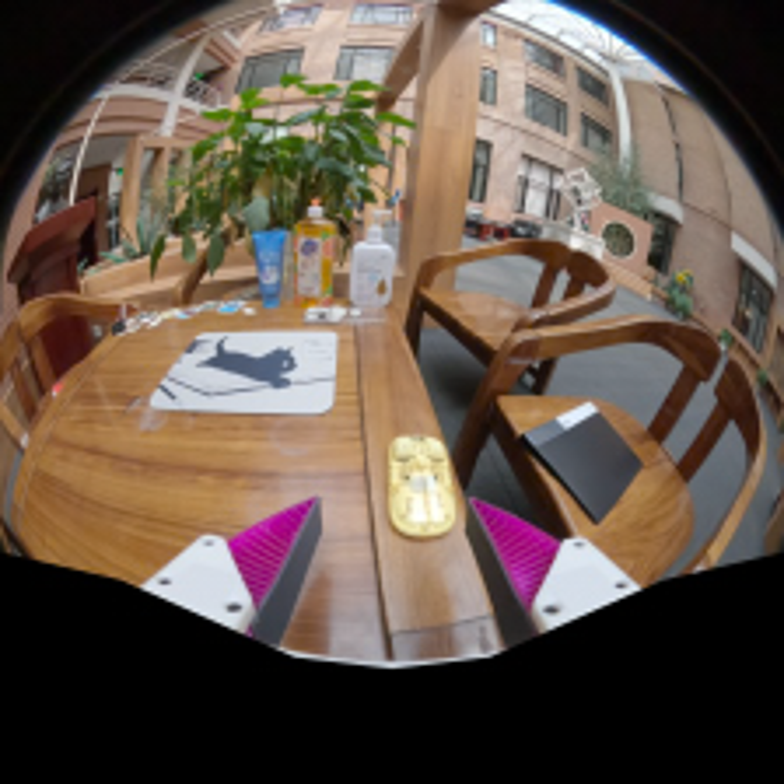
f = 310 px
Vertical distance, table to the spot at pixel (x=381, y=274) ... 7.4 cm.
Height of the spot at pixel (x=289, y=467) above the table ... 0.0 cm.
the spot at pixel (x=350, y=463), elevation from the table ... 0.0 cm.
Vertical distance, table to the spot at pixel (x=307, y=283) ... 5.2 cm.
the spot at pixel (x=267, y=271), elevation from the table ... 7.6 cm.
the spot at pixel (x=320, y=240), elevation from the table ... 13.9 cm.
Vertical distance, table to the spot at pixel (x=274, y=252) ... 11.3 cm.
